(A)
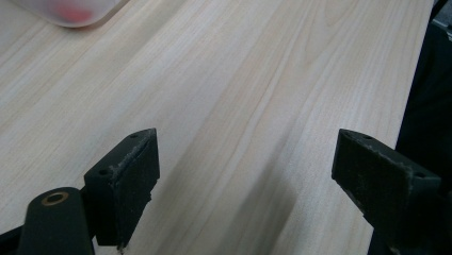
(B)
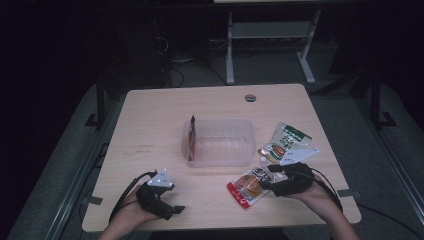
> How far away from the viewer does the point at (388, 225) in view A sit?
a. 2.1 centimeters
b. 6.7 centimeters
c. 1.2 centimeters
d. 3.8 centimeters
b
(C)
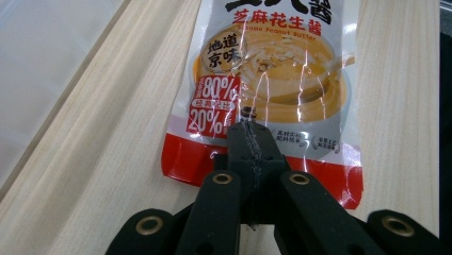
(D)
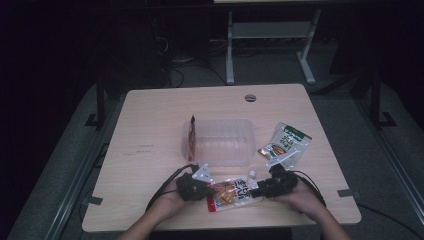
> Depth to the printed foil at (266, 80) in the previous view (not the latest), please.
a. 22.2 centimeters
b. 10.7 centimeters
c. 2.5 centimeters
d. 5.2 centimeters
b
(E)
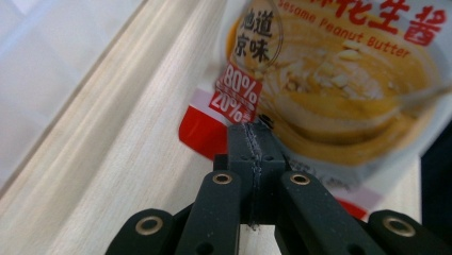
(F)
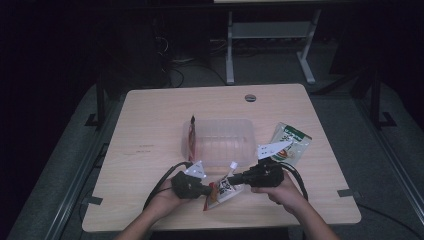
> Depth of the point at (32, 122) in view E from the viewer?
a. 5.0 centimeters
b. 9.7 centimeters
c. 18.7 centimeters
b
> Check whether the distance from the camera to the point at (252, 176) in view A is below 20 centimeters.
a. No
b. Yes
b
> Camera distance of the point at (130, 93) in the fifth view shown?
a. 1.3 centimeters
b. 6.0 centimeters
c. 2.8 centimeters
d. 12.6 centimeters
d
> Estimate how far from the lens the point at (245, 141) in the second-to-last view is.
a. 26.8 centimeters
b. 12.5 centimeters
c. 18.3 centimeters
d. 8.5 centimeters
d
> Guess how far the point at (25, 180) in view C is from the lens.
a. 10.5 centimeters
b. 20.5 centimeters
a
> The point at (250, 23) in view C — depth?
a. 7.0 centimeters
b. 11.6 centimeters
b
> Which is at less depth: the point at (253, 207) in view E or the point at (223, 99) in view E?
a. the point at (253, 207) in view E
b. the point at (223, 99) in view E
a
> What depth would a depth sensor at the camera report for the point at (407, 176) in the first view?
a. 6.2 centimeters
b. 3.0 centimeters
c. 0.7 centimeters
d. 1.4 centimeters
a
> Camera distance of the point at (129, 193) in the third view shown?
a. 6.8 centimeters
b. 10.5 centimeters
b
